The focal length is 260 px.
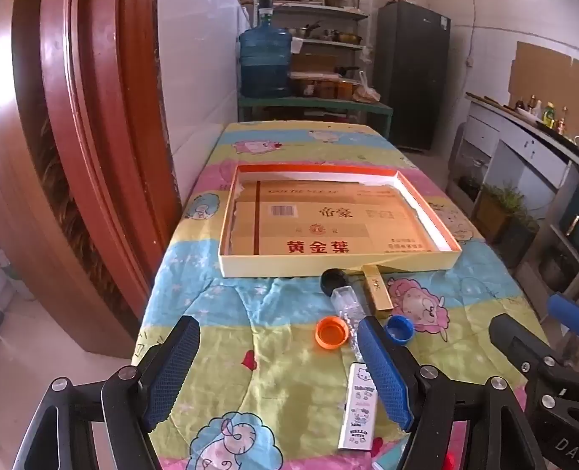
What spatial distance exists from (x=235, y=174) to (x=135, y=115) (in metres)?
0.190

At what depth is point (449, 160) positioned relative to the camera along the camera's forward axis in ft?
5.857

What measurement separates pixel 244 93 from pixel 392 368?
1.383 metres

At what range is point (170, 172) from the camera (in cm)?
36.9

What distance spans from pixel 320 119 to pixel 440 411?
6.945ft

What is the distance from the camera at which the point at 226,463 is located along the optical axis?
132 mm

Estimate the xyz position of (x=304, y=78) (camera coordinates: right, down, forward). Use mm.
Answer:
(84, -820, 1178)

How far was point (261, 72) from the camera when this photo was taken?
1132 mm

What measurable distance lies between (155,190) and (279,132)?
1.573 feet

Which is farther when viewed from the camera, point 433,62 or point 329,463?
point 433,62

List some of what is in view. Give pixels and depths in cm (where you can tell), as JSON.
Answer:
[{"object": "blue cap", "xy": [399, 329], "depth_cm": 23.2}, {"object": "water jug", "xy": [264, 63]}, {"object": "white Hello Kitty box", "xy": [359, 408], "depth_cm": 16.5}, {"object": "orange cap", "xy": [331, 332], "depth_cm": 23.0}, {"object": "shallow cream box lid", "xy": [340, 266], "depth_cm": 28.0}, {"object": "cartoon-print cloth", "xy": [285, 366], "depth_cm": 20.3}]

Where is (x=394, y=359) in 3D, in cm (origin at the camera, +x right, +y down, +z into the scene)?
(3.8, 4.4, 8.0)

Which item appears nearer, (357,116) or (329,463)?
(329,463)

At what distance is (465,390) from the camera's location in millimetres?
61

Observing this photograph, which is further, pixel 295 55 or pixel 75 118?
pixel 295 55

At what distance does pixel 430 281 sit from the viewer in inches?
11.22

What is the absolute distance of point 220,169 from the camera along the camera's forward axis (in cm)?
49.9

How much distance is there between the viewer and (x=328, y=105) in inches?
47.58
